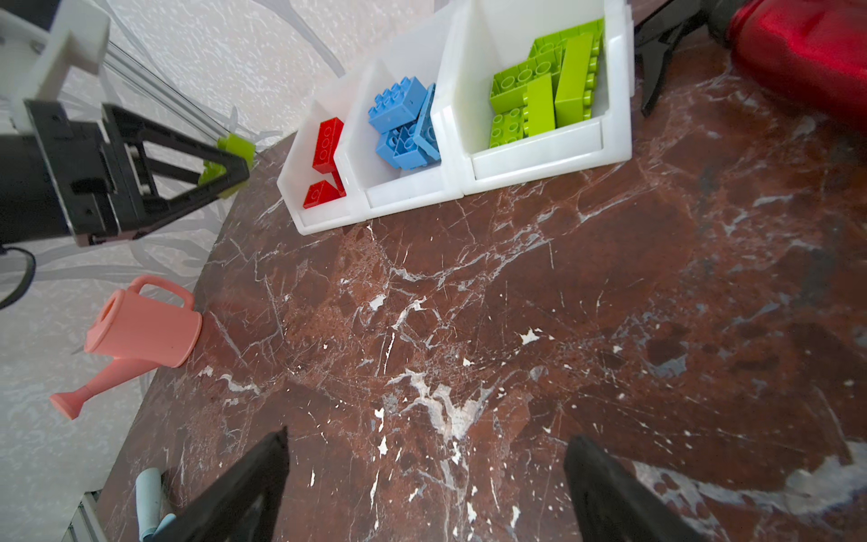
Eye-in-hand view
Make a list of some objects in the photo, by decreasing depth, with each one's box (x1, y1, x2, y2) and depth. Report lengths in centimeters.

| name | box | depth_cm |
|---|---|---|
| pink watering can | [50, 275, 203, 420] | 47.6 |
| red toy block | [312, 117, 344, 174] | 41.1 |
| white divided bin | [277, 66, 369, 235] | 39.3 |
| light blue plastic object | [135, 467, 163, 542] | 39.3 |
| red toy block | [303, 180, 341, 209] | 38.0 |
| white divided bin | [335, 2, 469, 218] | 33.7 |
| blue toy block | [376, 129, 400, 169] | 32.6 |
| white divided bin | [432, 0, 634, 194] | 30.7 |
| blue toy block | [394, 123, 433, 170] | 30.3 |
| blue toy block | [411, 84, 440, 161] | 28.9 |
| light blue plastic object | [368, 77, 427, 134] | 28.5 |

